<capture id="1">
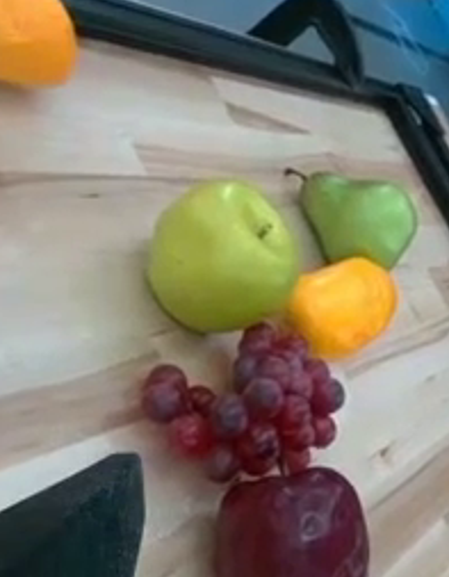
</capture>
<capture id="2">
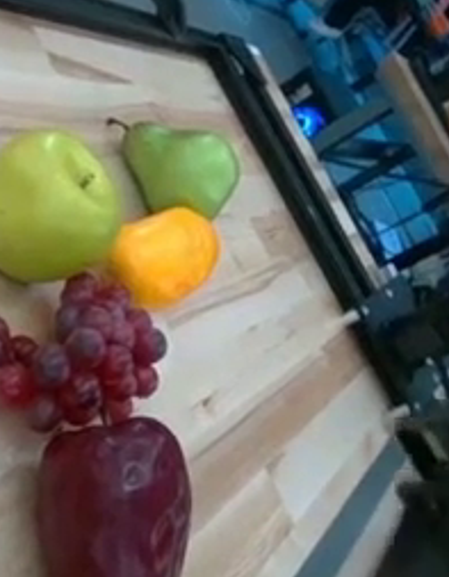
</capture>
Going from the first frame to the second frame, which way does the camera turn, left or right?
Right
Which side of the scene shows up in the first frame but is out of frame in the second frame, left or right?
Left
